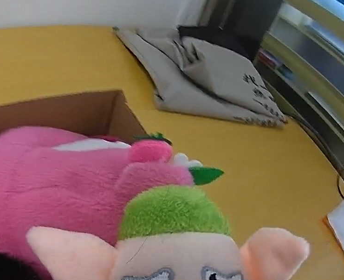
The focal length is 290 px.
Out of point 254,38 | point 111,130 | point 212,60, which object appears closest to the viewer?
point 111,130

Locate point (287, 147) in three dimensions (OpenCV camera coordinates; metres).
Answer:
(0.238, 0.005, 0.558)

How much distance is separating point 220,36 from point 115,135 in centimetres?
53.2

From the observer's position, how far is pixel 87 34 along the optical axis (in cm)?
65.2

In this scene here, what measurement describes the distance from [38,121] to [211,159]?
254 mm

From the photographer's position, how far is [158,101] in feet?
1.562

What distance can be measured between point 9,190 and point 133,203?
9.3cm

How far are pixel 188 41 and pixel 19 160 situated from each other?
535mm

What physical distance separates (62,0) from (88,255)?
2.244ft

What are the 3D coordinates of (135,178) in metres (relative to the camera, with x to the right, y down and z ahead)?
(-0.022, 0.022, 0.164)

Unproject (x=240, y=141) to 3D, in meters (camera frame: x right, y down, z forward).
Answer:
(0.122, -0.002, 0.499)

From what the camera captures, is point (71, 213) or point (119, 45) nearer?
point (71, 213)

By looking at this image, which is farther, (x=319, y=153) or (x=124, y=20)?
(x=124, y=20)

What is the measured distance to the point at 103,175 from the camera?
0.175 metres

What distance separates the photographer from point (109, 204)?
16.3 centimetres

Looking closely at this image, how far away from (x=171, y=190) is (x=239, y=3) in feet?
2.805

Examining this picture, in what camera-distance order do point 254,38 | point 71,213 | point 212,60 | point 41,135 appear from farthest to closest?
point 254,38 → point 212,60 → point 41,135 → point 71,213

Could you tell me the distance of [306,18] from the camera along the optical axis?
0.642 metres

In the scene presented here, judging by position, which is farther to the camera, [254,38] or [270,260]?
[254,38]

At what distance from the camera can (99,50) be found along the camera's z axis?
1.943 feet

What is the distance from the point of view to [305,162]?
547mm

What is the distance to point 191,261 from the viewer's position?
10.7 centimetres

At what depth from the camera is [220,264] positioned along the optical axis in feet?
0.359
